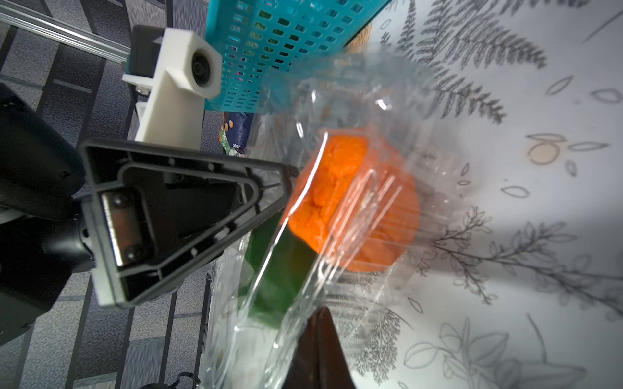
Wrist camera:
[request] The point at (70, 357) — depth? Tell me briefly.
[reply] Roughly 20 in from the viewpoint.
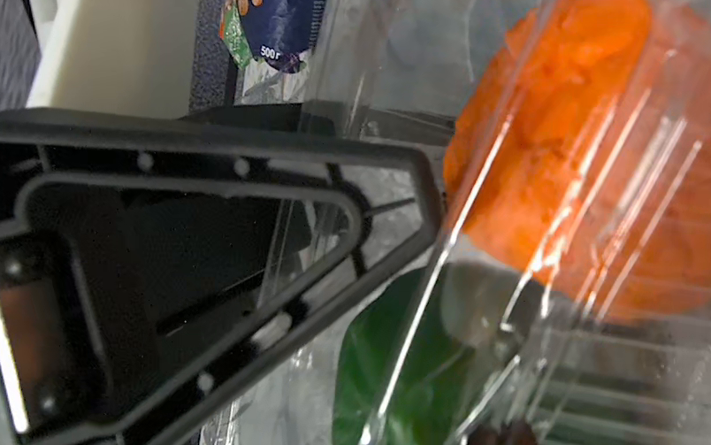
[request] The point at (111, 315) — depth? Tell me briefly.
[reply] Roughly 5 in from the viewpoint.
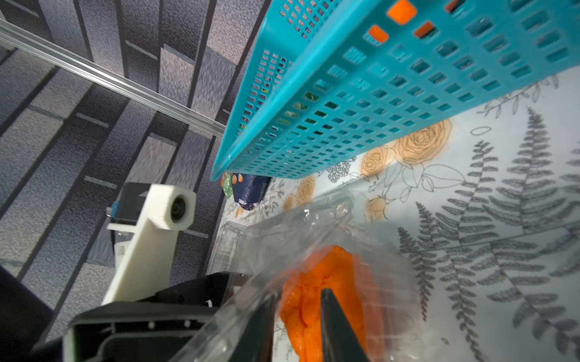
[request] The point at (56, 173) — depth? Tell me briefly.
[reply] Roughly 22 in from the viewpoint.
